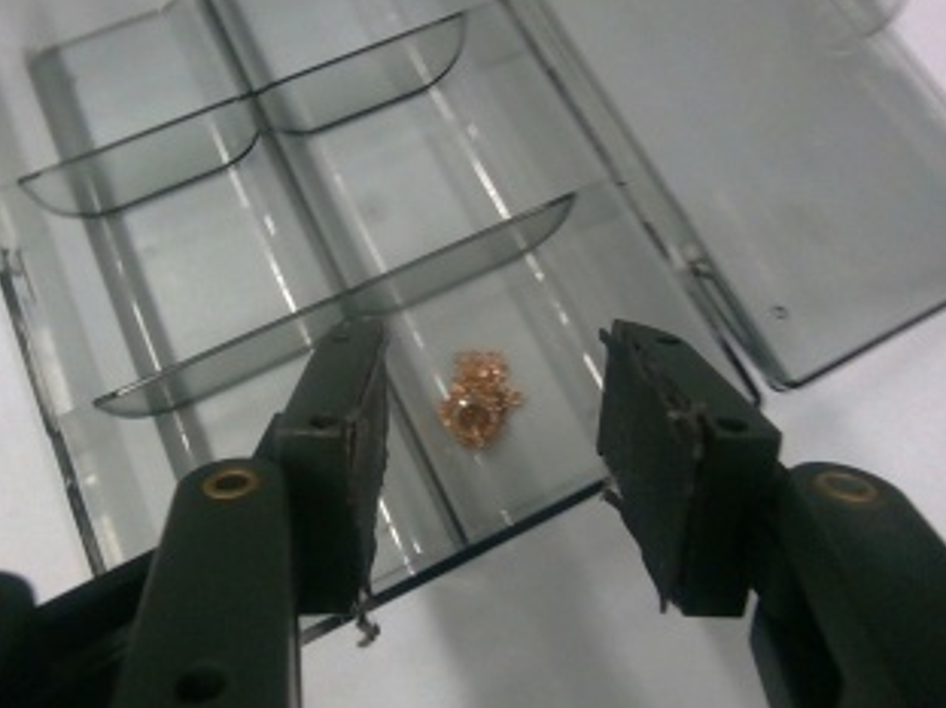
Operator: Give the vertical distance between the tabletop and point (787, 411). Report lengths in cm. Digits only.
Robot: 0.0
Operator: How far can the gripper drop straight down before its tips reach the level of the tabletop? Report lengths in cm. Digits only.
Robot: 5.5
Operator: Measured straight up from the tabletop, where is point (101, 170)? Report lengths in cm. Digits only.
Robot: 1.8
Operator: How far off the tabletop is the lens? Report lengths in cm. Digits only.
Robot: 16.5
